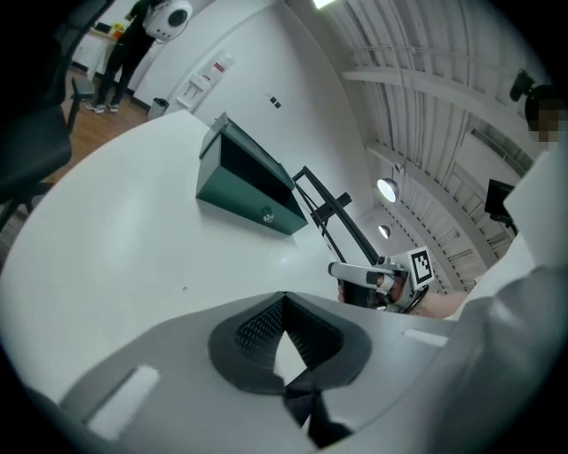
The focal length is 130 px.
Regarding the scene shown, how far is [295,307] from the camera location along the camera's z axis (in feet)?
0.286

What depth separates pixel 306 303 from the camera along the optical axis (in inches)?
3.26

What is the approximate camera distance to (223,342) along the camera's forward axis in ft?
0.133

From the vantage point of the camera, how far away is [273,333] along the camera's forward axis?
84 millimetres

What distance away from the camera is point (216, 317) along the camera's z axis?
5.8cm

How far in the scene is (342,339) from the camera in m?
0.045

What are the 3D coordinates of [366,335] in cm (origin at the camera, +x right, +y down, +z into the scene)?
(3.5, 4.6, 4.2)

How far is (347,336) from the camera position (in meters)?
0.044

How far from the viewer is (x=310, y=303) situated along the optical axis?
8.2 centimetres

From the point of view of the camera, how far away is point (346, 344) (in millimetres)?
40
